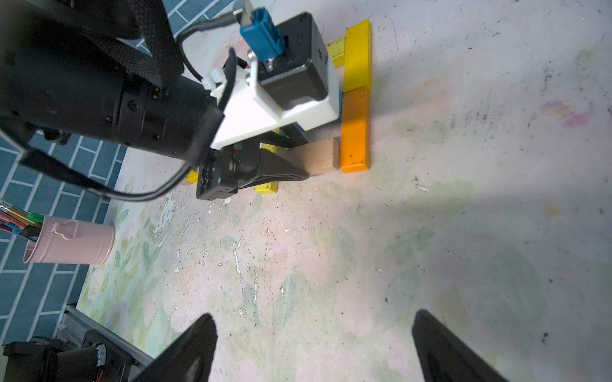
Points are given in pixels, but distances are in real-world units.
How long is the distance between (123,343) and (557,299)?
571mm

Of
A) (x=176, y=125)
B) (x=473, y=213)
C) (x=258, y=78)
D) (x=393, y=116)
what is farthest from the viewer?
(x=393, y=116)

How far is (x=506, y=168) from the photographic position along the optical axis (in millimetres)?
167

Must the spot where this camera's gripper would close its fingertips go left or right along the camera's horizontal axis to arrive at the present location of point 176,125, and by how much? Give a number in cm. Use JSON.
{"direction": "left", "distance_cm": 9.2}

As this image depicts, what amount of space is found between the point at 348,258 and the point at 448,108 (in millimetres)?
162

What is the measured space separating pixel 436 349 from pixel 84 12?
7.84 inches

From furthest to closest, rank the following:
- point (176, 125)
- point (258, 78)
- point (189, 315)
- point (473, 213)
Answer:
1. point (189, 315)
2. point (473, 213)
3. point (176, 125)
4. point (258, 78)

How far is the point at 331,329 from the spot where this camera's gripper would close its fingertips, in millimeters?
128

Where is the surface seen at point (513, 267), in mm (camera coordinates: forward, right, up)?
(150, 144, -46)

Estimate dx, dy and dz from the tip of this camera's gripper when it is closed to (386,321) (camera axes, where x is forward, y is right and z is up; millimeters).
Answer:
(87, 65, -47)

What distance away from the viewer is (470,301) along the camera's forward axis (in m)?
0.157

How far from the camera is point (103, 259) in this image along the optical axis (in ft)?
1.671

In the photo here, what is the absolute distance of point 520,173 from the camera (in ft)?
0.530

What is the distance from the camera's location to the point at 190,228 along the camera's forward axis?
362mm

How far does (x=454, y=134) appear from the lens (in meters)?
0.192

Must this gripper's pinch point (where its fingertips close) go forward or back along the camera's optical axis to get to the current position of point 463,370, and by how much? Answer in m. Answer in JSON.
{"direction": "back", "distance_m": 0.032}

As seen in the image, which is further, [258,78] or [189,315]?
[189,315]

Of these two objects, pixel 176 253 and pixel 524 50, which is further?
pixel 176 253

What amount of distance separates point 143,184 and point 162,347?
344mm

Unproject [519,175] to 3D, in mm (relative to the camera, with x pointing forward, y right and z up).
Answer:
(162, 159, 16)

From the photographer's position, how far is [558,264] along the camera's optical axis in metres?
0.140

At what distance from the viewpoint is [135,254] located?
0.440 m

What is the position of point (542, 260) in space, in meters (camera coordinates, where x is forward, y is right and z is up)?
(0.144, 0.157, -0.039)

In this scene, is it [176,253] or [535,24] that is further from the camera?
[176,253]

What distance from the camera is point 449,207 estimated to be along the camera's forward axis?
0.179 meters

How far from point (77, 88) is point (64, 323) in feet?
2.343

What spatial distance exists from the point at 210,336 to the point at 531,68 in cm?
28.4
